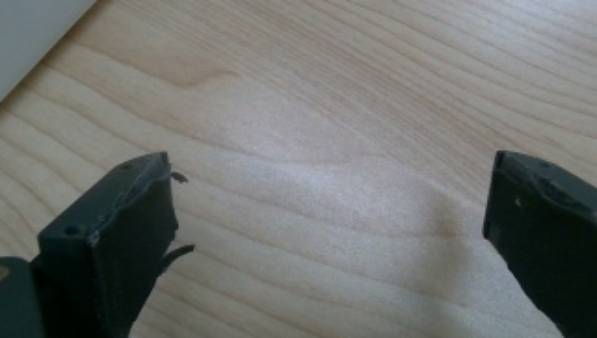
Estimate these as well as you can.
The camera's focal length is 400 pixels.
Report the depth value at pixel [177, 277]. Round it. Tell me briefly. In this image, the depth of pixel [177, 277] is roughly 12 cm.
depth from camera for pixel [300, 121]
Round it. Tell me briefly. Pixel [300, 121] appears at a camera distance of 13 cm.
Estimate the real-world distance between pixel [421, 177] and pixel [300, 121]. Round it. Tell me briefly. The direct distance between pixel [421, 177] and pixel [300, 121] works out to 4 cm.
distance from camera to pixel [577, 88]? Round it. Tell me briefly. Pixel [577, 88] is at a depth of 13 cm.
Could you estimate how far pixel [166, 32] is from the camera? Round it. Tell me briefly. In this image, the depth of pixel [166, 32] is roughly 14 cm.
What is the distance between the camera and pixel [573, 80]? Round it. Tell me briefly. The depth of pixel [573, 80] is 13 cm.
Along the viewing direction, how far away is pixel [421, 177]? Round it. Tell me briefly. Looking through the camera, pixel [421, 177] is about 12 cm away.
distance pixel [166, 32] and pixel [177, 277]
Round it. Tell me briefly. The estimated distance from pixel [177, 277] to pixel [166, 32] is 8 cm.
